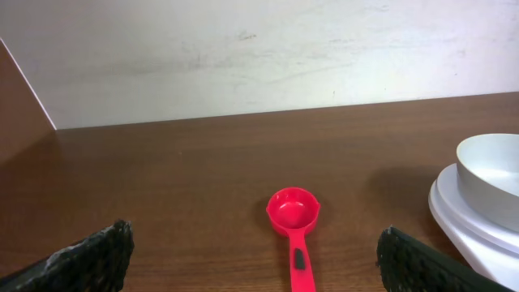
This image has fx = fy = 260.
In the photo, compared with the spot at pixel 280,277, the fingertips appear higher.
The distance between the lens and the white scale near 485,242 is 0.242 meters.
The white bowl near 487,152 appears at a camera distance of 0.292 meters.
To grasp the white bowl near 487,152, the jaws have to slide right.
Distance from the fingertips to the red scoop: 0.236 meters.
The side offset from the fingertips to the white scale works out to 0.210 meters to the right.
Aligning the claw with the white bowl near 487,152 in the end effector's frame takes 0.255 meters to the right and 0.063 meters down.
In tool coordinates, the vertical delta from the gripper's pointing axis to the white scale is 0.114 meters down.
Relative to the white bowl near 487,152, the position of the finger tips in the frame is lower.
